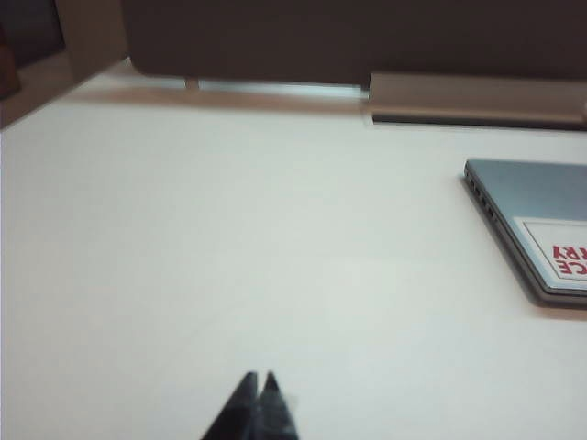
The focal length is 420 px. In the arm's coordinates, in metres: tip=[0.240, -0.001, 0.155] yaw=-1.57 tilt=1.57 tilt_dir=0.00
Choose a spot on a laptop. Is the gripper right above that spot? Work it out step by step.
Laptop: at (535, 201)
Where the gripper would land: below the image
Gap right in the image ≈ 0.240 m
Gap up in the image ≈ 0.308 m
Image right, in the arm's axes = (cos(yaw), sin(yaw)) = (cos(-1.57), sin(-1.57)) = (0.001, -1.000)
Image up, in the arm's axes = (-sin(yaw), cos(yaw)) = (1.000, 0.001)
Move = gap right × image right + gap up × image up = 0.240 × (0.001, -1.000) + 0.308 × (1.000, 0.001) = (0.308, -0.240) m
Goal = tip + move = (0.240, -0.001) + (0.308, -0.240) = (0.548, -0.241) m
Length of the move = √(0.308² + (-0.240)²) = 0.390 m
Lined up (within 0.02 m)? 0.390 ≥ 0.02, so no
